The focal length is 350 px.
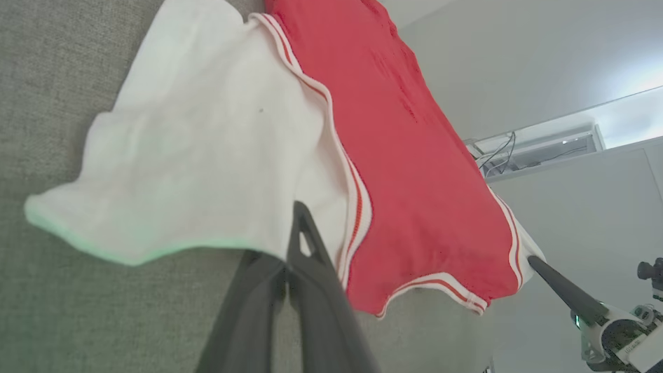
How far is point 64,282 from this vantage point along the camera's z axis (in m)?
0.12

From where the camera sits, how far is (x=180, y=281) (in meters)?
0.15

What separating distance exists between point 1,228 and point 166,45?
9.9 cm

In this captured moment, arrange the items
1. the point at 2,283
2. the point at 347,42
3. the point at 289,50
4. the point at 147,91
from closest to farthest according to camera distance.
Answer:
1. the point at 2,283
2. the point at 147,91
3. the point at 289,50
4. the point at 347,42

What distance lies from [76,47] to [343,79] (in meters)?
0.19

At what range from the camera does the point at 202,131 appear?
0.446ft

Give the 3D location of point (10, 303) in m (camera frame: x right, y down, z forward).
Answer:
(-0.105, 0.040, 0.101)

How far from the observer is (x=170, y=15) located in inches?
6.04

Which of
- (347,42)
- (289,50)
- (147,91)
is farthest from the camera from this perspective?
(347,42)

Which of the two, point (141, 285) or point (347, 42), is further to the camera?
point (347, 42)

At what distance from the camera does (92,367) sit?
12.1 centimetres

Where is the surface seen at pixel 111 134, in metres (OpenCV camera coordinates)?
(-0.083, -0.019, 0.119)

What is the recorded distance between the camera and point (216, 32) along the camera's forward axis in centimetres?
17.1

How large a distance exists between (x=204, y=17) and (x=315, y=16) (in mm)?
118

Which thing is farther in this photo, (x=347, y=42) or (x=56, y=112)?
(x=347, y=42)

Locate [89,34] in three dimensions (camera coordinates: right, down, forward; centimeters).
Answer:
(-10.4, -6.5, 13.0)

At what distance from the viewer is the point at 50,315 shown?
0.11 metres

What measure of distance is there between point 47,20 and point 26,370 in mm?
129

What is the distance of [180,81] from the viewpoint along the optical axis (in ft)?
0.49

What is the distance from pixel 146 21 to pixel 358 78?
0.18 m

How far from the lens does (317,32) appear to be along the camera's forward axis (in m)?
0.26

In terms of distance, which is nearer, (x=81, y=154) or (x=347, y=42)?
(x=81, y=154)

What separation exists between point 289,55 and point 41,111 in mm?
136
